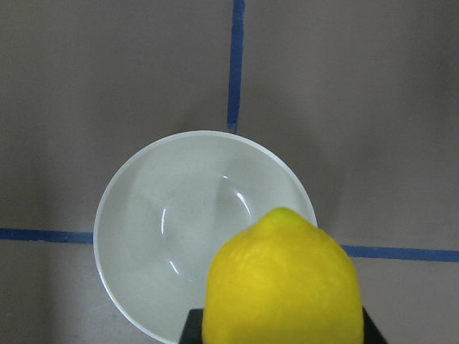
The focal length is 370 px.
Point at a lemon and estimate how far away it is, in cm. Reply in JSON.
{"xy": [284, 321], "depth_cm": 12.1}
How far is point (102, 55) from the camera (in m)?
0.31
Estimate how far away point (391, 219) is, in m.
0.32
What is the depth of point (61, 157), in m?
0.32
